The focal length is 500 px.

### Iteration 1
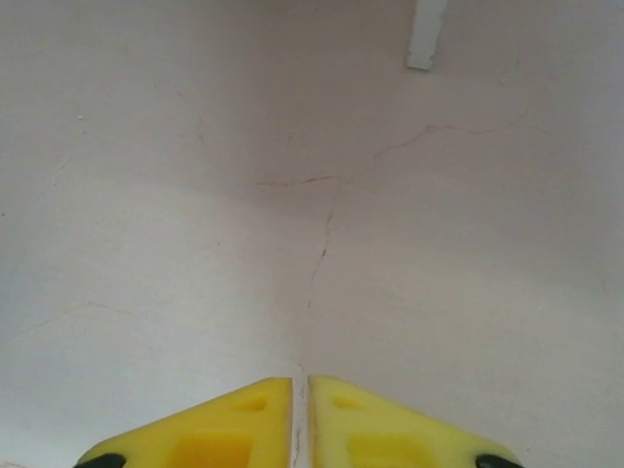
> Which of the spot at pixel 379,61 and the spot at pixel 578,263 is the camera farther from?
spot at pixel 379,61

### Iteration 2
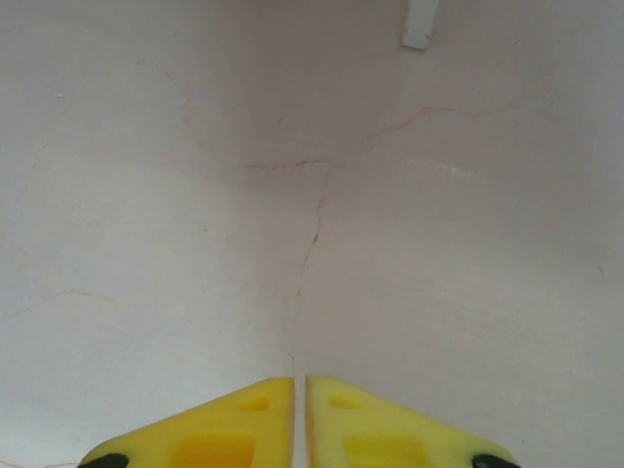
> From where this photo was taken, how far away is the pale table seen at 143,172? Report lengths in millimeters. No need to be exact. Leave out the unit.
219

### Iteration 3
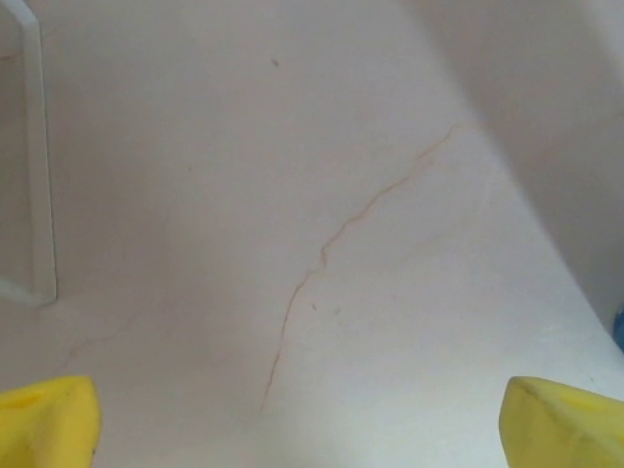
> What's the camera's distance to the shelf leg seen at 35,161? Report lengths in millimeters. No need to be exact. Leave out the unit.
296
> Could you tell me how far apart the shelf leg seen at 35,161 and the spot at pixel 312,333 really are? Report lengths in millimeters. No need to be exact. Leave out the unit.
198
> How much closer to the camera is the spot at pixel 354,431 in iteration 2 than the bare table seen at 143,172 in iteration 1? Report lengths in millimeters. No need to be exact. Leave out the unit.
162
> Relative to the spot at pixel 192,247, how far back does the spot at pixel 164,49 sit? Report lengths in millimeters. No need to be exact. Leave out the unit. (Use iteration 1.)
36
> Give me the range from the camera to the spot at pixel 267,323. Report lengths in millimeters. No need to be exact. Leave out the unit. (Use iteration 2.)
197
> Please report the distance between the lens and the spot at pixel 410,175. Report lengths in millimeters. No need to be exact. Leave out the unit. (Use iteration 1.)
224
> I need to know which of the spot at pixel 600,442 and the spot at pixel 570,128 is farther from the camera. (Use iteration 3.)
spot at pixel 570,128
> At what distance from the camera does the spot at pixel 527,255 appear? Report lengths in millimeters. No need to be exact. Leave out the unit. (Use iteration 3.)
259
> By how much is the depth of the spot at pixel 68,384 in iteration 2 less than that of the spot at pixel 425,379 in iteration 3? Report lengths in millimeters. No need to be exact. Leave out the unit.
49
